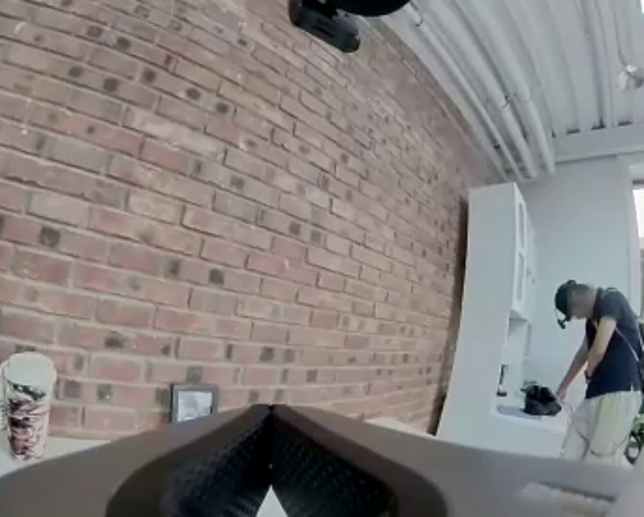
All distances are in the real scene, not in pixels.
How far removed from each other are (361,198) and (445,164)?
789mm

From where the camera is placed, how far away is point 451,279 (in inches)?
57.53

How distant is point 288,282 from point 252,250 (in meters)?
0.134

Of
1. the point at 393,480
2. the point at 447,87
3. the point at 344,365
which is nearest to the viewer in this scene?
the point at 393,480

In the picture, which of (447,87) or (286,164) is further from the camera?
(447,87)

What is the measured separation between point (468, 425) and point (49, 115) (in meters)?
1.840

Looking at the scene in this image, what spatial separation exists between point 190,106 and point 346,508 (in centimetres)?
71.2

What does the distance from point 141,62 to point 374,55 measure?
0.956 m

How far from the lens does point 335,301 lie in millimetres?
858

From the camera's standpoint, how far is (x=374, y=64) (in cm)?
106.7

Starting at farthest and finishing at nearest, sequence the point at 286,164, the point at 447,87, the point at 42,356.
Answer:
1. the point at 447,87
2. the point at 286,164
3. the point at 42,356

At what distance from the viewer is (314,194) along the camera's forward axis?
2.647 feet

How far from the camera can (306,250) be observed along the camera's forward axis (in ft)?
2.570

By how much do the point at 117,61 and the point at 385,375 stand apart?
4.135 feet

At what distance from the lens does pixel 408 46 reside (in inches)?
51.61

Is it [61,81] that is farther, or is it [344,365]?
[344,365]

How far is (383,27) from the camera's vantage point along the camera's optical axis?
45.98 inches

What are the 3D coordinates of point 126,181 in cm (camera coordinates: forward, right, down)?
(46.6, -37.6, -15.8)

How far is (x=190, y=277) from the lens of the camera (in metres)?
0.557

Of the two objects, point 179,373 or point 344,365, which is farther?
point 344,365

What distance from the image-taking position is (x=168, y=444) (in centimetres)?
6.8

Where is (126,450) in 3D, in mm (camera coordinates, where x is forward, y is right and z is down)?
(60, -55, 57)

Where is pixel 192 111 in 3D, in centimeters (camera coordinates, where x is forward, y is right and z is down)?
(56.0, -28.0, -33.8)
